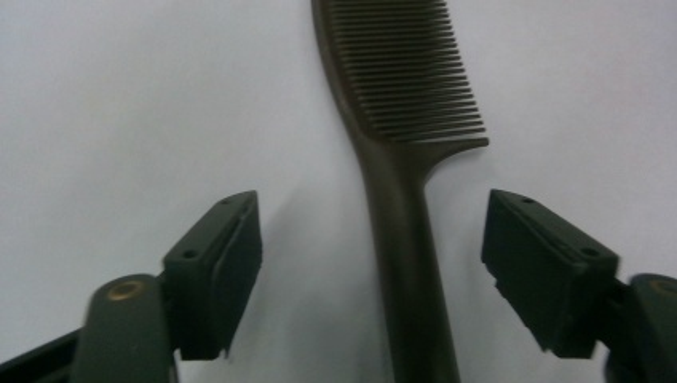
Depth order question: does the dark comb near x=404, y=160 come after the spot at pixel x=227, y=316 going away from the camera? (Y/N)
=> Y
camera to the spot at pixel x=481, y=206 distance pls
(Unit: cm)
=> approx. 12.5 centimeters
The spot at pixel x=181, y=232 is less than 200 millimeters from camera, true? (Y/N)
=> Y
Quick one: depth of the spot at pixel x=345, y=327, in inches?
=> approx. 4.6 inches
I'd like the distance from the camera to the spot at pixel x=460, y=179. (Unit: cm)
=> approx. 12.6 centimeters
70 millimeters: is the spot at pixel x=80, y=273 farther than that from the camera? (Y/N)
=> Y
